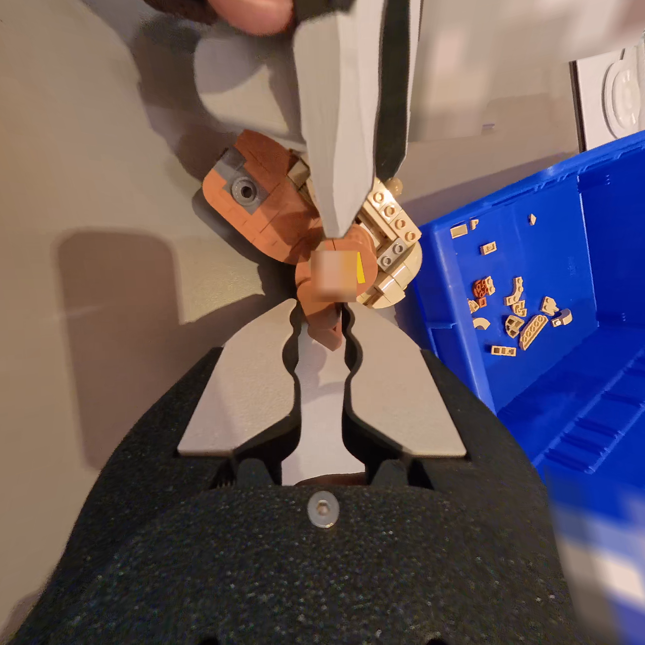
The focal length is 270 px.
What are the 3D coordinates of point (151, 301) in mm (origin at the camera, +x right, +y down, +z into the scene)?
(-91, -11, 145)

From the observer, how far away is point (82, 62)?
12.8 centimetres

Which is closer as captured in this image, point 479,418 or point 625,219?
point 479,418

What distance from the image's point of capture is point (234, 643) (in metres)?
0.036

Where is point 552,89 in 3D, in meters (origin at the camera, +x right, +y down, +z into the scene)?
(0.234, -0.237, 0.275)

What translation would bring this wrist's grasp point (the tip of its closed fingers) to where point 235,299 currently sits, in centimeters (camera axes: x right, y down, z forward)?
(-5.2, -0.4, 1.8)

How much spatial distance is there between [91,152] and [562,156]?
1.354 feet

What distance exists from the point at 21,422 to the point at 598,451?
0.357 m

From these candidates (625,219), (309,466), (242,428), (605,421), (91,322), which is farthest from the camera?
(625,219)

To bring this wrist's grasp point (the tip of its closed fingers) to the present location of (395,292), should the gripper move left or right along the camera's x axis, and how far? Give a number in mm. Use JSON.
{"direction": "right", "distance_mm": 37}

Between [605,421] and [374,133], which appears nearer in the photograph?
[374,133]

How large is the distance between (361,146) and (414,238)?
0.197 ft

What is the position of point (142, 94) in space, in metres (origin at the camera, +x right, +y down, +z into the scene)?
(-0.092, -0.116, 0.138)

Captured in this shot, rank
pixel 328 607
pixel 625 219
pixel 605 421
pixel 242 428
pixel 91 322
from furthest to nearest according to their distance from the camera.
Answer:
pixel 625 219
pixel 605 421
pixel 91 322
pixel 242 428
pixel 328 607

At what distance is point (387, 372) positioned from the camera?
0.280ft

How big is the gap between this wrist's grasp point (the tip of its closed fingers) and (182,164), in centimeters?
10.8

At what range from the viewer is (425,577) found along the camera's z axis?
4.2 cm

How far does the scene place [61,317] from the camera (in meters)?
0.130

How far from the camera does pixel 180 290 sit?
5.90 inches

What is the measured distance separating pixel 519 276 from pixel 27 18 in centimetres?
36.3

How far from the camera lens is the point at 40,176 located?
124mm

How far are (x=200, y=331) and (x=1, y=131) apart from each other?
11.9cm

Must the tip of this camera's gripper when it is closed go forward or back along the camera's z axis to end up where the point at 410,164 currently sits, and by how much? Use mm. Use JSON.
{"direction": "forward", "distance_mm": 64}

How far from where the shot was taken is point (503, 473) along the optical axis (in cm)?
6.0

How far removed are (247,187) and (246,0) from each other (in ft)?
0.206

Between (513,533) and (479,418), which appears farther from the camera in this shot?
(479,418)

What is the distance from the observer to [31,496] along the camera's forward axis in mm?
128
